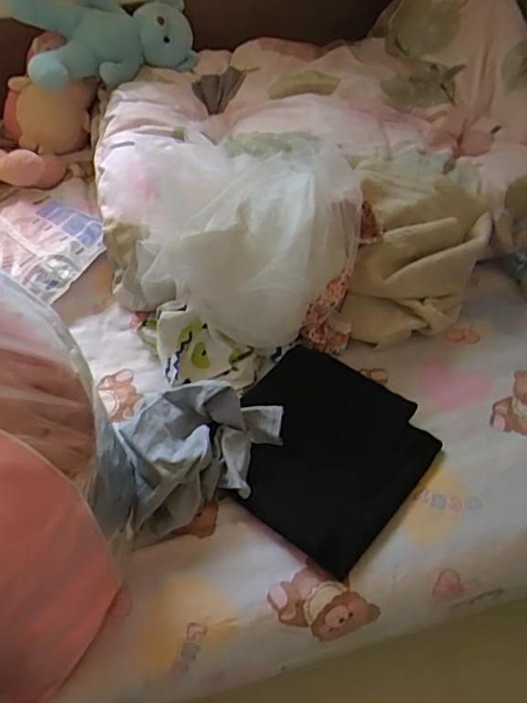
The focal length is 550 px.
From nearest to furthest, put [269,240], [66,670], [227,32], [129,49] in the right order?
[66,670] < [269,240] < [129,49] < [227,32]

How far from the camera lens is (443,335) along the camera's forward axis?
0.882 m

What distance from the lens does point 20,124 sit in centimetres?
111.1

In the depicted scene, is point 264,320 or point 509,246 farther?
point 509,246

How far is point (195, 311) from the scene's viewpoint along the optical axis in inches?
31.90

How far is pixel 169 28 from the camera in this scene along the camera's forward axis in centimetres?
112.1

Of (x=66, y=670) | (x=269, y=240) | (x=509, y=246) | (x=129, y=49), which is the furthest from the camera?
(x=129, y=49)

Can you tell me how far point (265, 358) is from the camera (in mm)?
856

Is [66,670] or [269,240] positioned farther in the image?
[269,240]

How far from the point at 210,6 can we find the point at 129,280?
2.437 feet

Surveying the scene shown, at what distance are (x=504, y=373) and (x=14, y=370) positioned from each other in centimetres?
71.2

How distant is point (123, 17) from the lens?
1092 millimetres

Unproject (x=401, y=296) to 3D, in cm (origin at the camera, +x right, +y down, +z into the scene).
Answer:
(21.6, -8.6, 84.6)

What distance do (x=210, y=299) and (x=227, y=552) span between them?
0.347 meters

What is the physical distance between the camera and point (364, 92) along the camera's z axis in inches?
44.17

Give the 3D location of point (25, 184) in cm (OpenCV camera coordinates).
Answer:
(-46.0, -32.4, 105.6)

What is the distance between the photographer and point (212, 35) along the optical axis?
1.254 meters

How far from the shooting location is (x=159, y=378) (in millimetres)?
840

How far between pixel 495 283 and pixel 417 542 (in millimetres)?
499

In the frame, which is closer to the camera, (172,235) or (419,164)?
(172,235)

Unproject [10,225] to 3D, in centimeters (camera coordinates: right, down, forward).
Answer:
(-45.4, -22.7, 98.1)

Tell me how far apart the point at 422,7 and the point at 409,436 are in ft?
3.356

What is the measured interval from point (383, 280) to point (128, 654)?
0.605 meters
